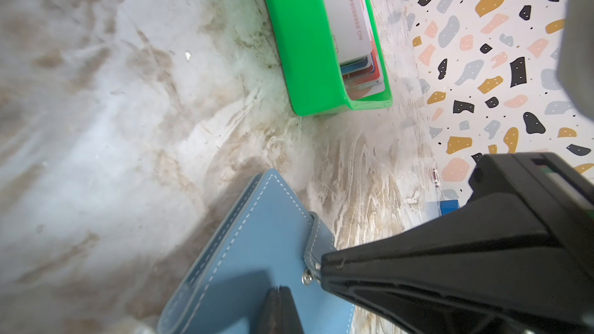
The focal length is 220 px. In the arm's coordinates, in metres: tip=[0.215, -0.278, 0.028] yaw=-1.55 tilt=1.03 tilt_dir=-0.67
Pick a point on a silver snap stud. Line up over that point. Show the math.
Silver snap stud: at (306, 278)
Going straight down, the gripper lands at: (253, 293)
Gap right in the image ≈ 0.013 m
Gap up in the image ≈ 0.007 m
Image right, in the arm's axes = (cos(yaw), sin(yaw)) = (cos(-1.55), sin(-1.55)) = (0.021, -1.000)
Image up, in the arm's axes = (-sin(yaw), cos(yaw)) = (1.000, 0.021)
Move = gap right × image right + gap up × image up = 0.013 × (0.021, -1.000) + 0.007 × (1.000, 0.021) = (0.007, -0.013) m
Goal = tip + move = (0.215, -0.278) + (0.007, -0.013) = (0.222, -0.291) m
Length of the move = √(0.007² + (-0.013)²) = 0.015 m
Lined up already (within 0.02 m)? 0.015 < 0.02, so yes
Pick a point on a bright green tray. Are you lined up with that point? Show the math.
Bright green tray: at (293, 36)
Going straight down, the gripper lands at: (253, 293)
Gap right in the image ≈ 0.010 m
Gap up in the image ≈ 0.132 m
Image right, in the arm's axes = (cos(yaw), sin(yaw)) = (cos(-1.55), sin(-1.55)) = (0.021, -1.000)
Image up, in the arm's axes = (-sin(yaw), cos(yaw)) = (1.000, 0.021)
Move = gap right × image right + gap up × image up = 0.010 × (0.021, -1.000) + 0.132 × (1.000, 0.021) = (0.132, -0.007) m
Goal = tip + move = (0.215, -0.278) + (0.132, -0.007) = (0.347, -0.285) m
Length of the move = √(0.132² + (-0.007)²) = 0.132 m
Lined up (within 0.02 m)? 0.132 ≥ 0.02, so no
